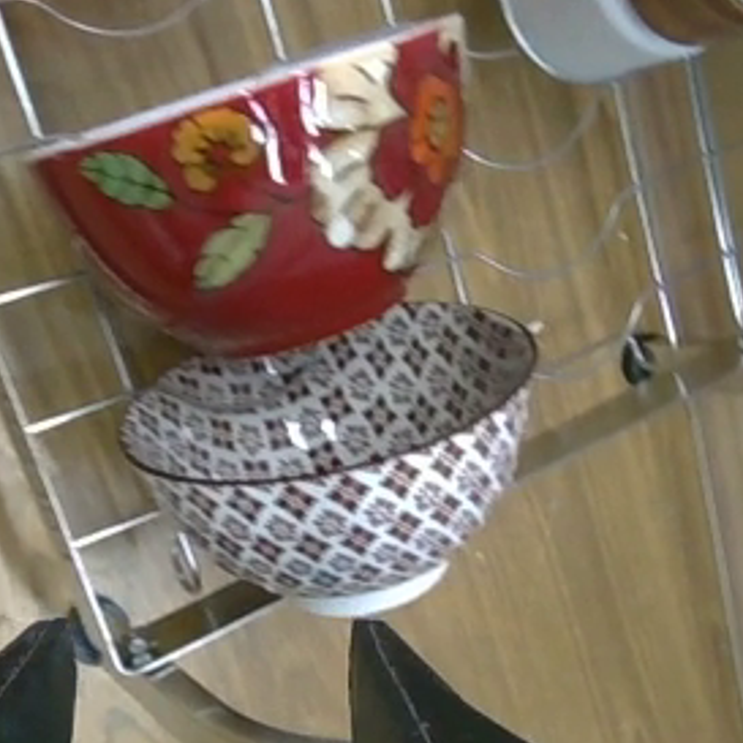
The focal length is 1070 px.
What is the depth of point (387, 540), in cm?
26.1
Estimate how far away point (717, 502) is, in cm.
48.4
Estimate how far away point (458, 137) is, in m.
0.256
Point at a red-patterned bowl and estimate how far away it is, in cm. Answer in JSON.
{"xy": [259, 213], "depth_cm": 23.3}
